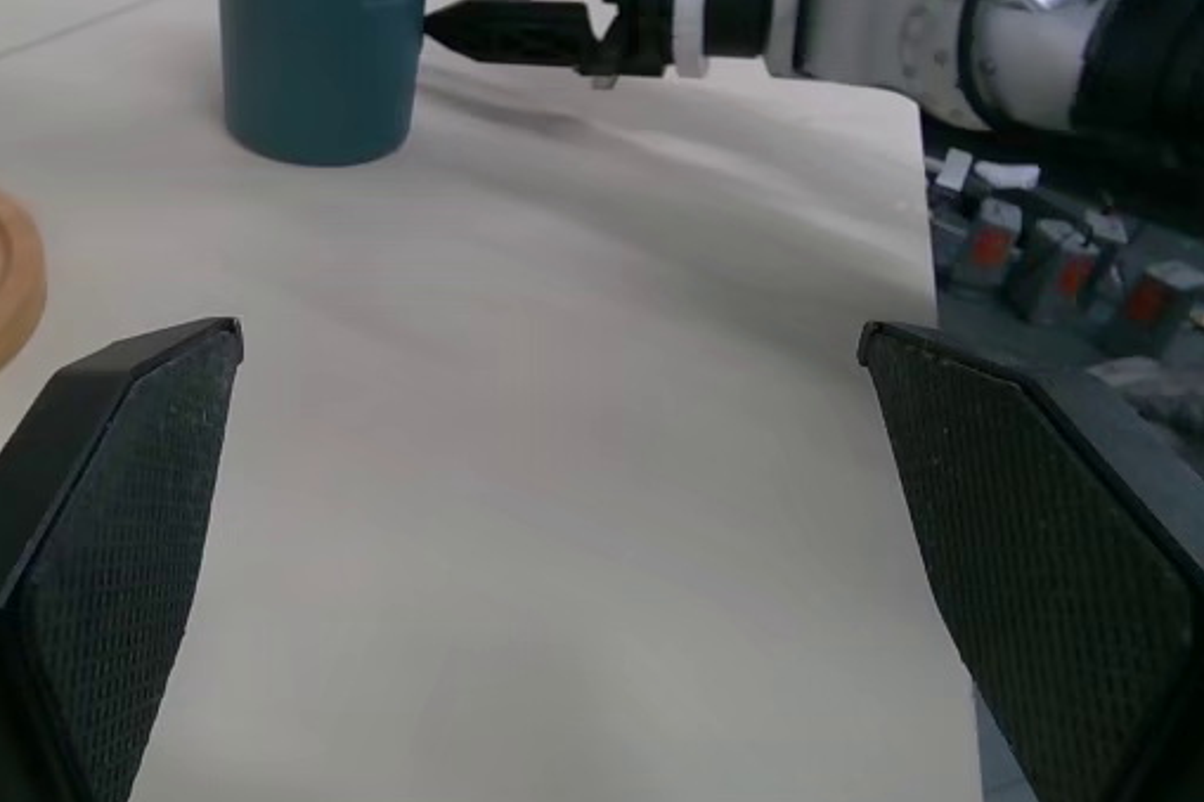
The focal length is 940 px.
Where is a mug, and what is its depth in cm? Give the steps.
Pixel: (320, 10)
Endpoints: (221, 13), (424, 13)
Span in pixels = 424 − 221 = 203 px
Real span ≈ 7.3 cm
Distance = focal length × real span / span in pixels = 940 × 7.3 / 203 = 33.8 cm
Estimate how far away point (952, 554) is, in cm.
8.4
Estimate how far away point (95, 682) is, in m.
0.07
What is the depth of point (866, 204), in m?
0.41
